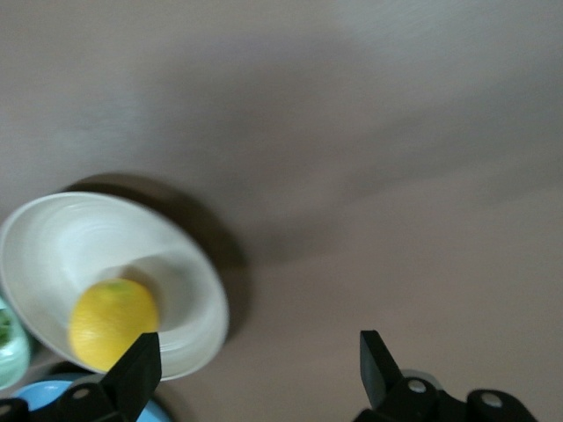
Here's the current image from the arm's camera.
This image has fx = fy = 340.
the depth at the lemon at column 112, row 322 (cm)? 24.8 cm
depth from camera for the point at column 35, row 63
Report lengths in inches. 9.2 in
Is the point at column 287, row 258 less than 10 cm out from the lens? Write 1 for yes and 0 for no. 0
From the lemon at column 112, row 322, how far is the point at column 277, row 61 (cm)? 21.6 cm
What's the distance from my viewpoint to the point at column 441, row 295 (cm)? 26.8 cm
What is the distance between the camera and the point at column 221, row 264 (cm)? 28.3 cm
